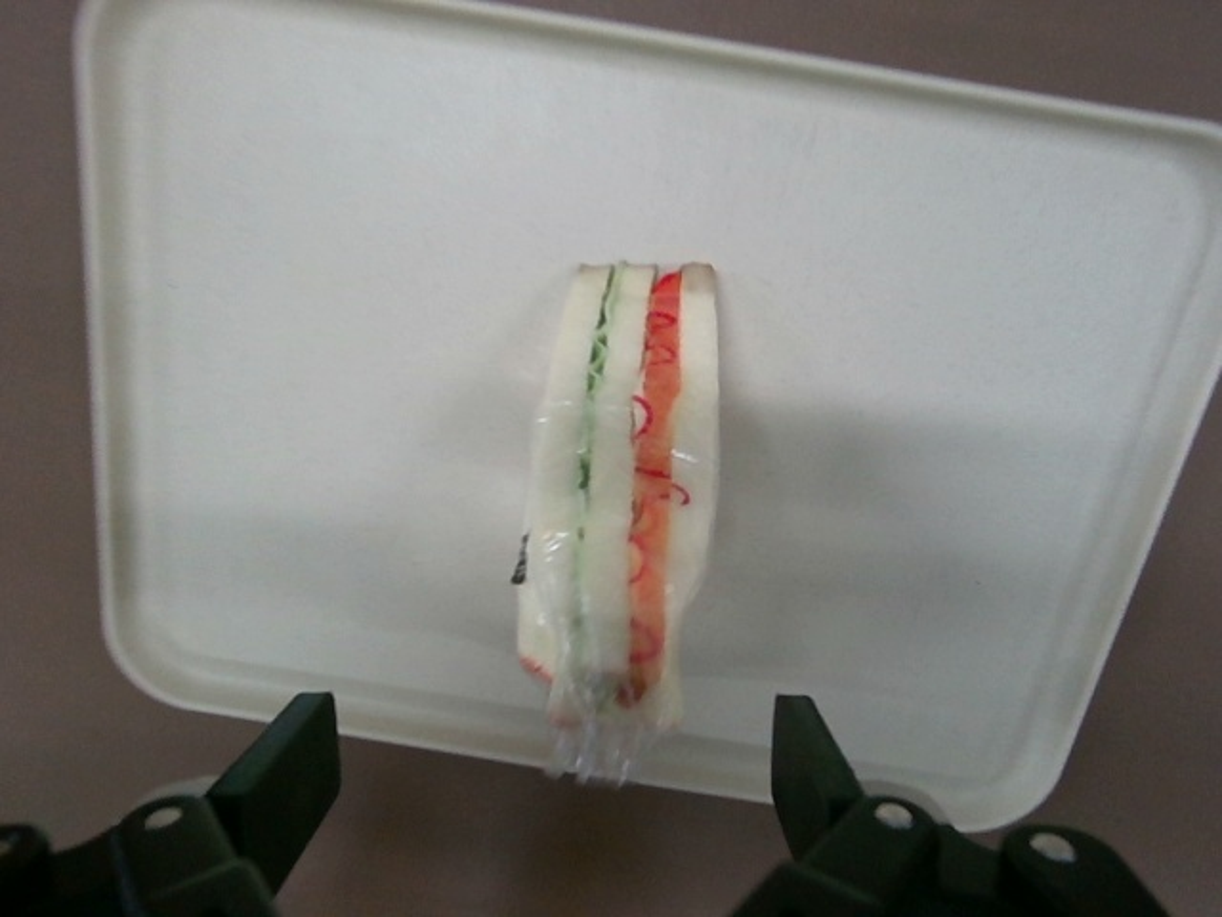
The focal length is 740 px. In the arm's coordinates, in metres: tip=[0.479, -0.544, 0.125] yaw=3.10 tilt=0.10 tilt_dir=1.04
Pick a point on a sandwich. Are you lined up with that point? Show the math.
Sandwich: pixel (623, 535)
Going straight down, the gripper lands at: (576, 631)
Error right in the picture ≈ 0.013 m
Error up in the picture ≈ 0.025 m
Picture right, in the arm's axes = (cos(yaw), sin(yaw)) = (cos(3.10), sin(3.10)) = (-0.999, 0.042)
Picture up, in the arm's axes = (-sin(yaw), cos(yaw)) = (-0.042, -0.999)
Move = error right × picture right + error up × picture up = 0.013 × (-0.999, 0.042) + 0.025 × (-0.042, -0.999) = (-0.014, -0.024) m
Target = tip + move = (0.479, -0.544) + (-0.014, -0.024) = (0.465, -0.568) m
Length of the move = √((-0.014)² + (-0.024)²) = 0.028 m
Lined up (within 0.02 m)? 0.028 ≥ 0.02, so no
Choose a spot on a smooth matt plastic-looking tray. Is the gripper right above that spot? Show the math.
Smooth matt plastic-looking tray: pixel (287, 383)
Going straight down, the gripper lands at: (576, 631)
Error right in the picture ≈ -0.112 m
Error up in the picture ≈ 0.056 m
Picture right, in the arm's axes = (cos(yaw), sin(yaw)) = (cos(3.10), sin(3.10)) = (-0.999, 0.042)
Picture up, in the arm's axes = (-sin(yaw), cos(yaw)) = (-0.042, -0.999)
Move = error right × picture right + error up × picture up = -0.112 × (-0.999, 0.042) + 0.056 × (-0.042, -0.999) = (0.110, -0.061) m
Target = tip + move = (0.479, -0.544) + (0.110, -0.061) = (0.589, -0.605) m
Length of the move = √(0.110² + (-0.061)²) = 0.126 m
Lined up (within 0.02 m)? 0.126 ≥ 0.02, so no
